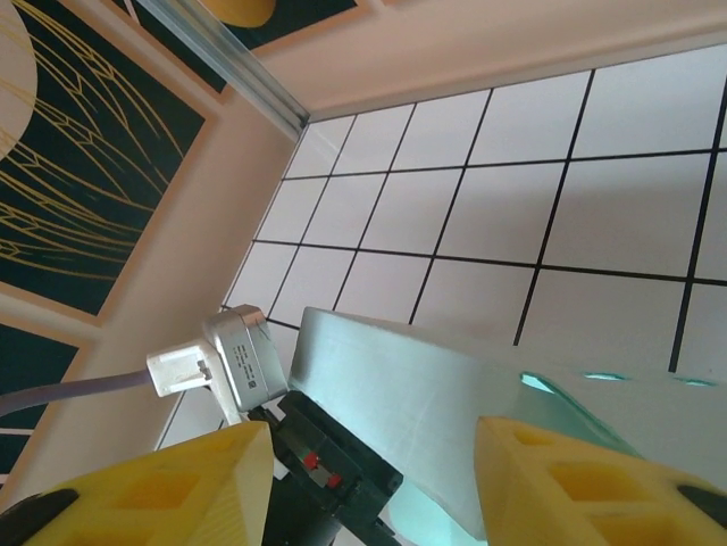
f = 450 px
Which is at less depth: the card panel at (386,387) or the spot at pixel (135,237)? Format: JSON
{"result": "card panel at (386,387)"}
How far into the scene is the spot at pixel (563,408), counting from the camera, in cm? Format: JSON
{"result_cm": 10.7}
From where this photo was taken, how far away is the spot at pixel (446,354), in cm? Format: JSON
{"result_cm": 14.1}
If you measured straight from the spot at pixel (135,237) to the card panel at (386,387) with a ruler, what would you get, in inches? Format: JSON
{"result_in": 21.0}
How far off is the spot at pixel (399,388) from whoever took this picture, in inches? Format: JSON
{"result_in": 6.1}
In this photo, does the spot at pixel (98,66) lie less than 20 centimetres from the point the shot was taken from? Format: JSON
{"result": false}
